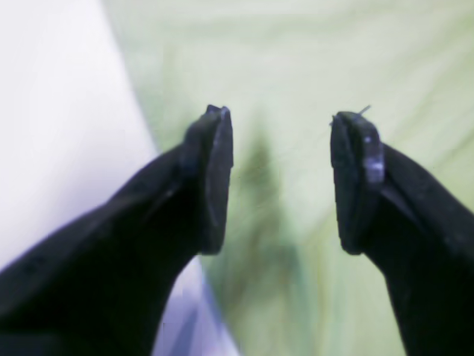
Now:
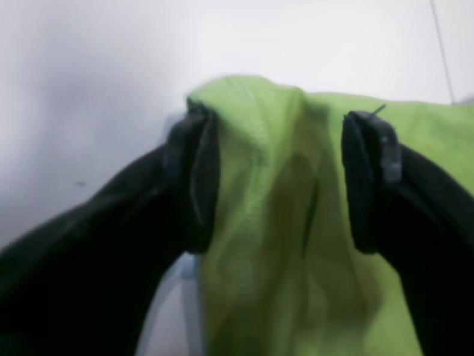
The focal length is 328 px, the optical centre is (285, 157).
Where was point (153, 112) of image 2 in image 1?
out of view
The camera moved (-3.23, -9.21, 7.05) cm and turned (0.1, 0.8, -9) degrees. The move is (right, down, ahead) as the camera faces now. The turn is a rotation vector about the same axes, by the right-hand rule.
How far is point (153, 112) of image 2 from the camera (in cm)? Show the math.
Same point in image 1: out of view, so can't triangulate
Depth: about 12.2 cm
